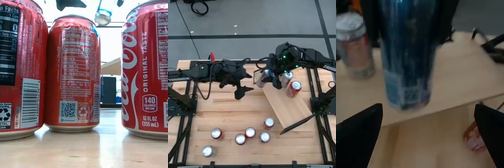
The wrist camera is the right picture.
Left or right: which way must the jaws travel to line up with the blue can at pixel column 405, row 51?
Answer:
left
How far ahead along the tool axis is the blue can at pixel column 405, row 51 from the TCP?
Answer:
23 mm
